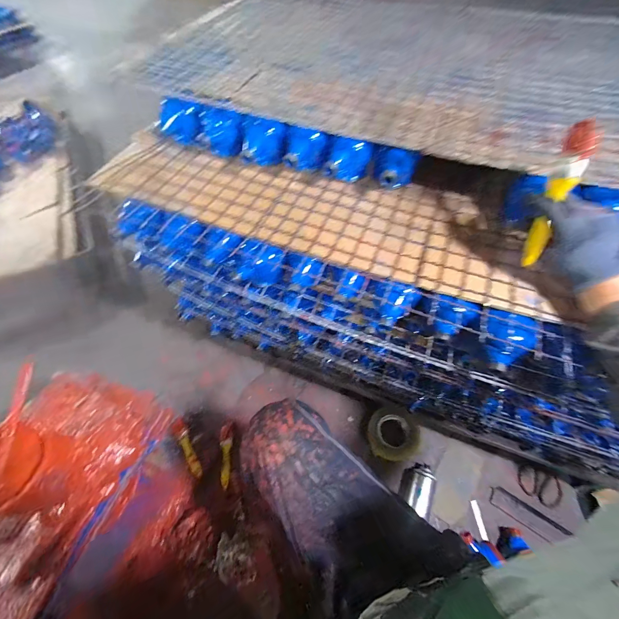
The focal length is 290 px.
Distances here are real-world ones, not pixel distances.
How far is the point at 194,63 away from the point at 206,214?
368 mm

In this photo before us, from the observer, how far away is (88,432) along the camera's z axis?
54.7 centimetres

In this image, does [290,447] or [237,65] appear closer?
[290,447]

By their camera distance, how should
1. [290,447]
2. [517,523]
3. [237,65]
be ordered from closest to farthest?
[290,447], [237,65], [517,523]

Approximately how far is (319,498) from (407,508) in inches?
6.07

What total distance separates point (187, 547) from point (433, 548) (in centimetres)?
61.0

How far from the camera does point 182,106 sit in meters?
0.563

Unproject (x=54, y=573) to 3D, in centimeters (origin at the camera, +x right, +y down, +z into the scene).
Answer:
(-43.3, 44.8, 49.6)

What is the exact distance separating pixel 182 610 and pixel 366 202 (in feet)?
3.225

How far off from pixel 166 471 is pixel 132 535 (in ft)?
0.465

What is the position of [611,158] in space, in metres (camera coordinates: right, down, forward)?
(0.452, -0.225, 0.436)

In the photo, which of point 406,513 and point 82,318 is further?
point 82,318

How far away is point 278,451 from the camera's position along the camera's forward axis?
0.444 meters

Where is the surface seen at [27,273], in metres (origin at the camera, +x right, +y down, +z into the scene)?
(-1.053, -0.135, 1.091)

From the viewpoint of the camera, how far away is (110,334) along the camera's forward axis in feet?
4.040

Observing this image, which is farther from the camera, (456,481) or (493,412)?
(456,481)

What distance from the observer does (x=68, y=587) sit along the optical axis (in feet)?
2.055

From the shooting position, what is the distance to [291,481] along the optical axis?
43.7 cm

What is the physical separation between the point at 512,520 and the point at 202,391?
96.2 centimetres

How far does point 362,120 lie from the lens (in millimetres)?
523

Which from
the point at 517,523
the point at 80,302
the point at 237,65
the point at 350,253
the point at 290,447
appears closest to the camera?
the point at 290,447

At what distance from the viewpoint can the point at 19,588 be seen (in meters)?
0.470

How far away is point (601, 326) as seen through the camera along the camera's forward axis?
395mm
